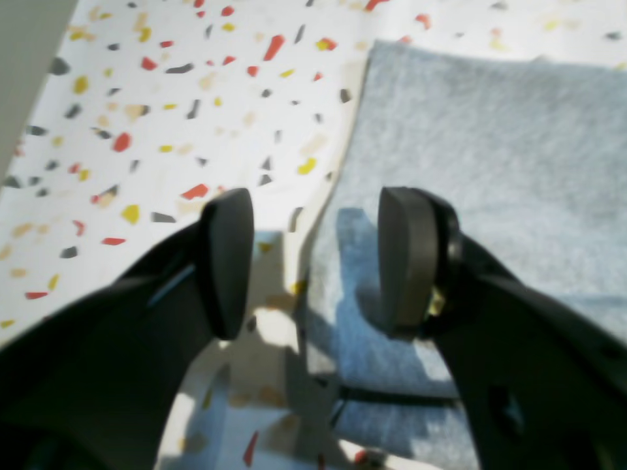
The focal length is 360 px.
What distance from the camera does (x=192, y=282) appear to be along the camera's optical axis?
0.086 m

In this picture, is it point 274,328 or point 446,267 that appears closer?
point 446,267

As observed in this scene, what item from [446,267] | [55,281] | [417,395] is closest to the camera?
[446,267]

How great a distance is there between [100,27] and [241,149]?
0.529ft

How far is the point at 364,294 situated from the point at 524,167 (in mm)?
106

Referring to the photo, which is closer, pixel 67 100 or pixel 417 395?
pixel 417 395

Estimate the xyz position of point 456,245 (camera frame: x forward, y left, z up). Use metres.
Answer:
(0.083, -0.034, -0.003)

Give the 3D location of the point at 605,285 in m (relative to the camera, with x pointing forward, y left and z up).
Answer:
(0.152, -0.130, -0.022)

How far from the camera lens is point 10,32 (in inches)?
10.88

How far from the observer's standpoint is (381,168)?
18.9 cm

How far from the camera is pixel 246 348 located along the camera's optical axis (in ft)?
0.566

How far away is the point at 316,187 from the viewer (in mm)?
193

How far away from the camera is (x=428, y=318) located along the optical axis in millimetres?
92

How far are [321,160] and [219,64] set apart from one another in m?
0.101

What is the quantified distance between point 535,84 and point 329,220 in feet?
0.441

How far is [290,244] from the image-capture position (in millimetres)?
186

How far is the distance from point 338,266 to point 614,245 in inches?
4.97

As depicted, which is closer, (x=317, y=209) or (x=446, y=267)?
(x=446, y=267)

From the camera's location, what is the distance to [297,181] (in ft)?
0.644

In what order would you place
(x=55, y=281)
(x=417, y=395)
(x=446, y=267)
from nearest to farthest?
(x=446, y=267) → (x=417, y=395) → (x=55, y=281)

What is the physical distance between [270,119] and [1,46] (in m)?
0.231

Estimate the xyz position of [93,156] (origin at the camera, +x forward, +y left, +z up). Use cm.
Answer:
(22.5, 13.7, 4.9)

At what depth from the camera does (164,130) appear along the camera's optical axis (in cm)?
22.3
